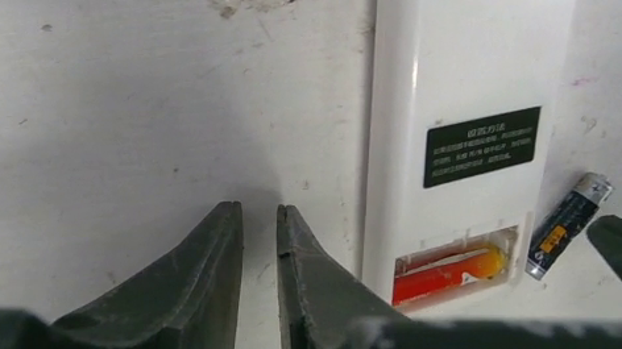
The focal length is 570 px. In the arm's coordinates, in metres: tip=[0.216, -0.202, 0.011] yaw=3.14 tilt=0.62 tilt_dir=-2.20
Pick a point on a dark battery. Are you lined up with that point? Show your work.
Dark battery: pixel (577, 208)
Spot straight below the gripper: (251, 205)
Gap right in the picture ≈ 0.117 m
Gap up in the picture ≈ -0.022 m
Picture right, in the arm's axes = (cos(yaw), sin(yaw)) = (cos(3.14), sin(3.14)) = (-1.000, 0.002)
Picture up, in the arm's axes = (-sin(yaw), cos(yaw)) = (-0.002, -1.000)
Move = gap right × picture right + gap up × picture up = 0.117 × (-1.000, 0.002) + (-0.022) × (-0.002, -1.000) = (-0.117, 0.022) m
Goal = tip + move = (0.216, -0.202) + (-0.117, 0.022) = (0.099, -0.180) m
Distance to move = √((-0.117)² + 0.022²) = 0.119 m
Lined up (within 0.02 m)? 0.119 ≥ 0.02, so no
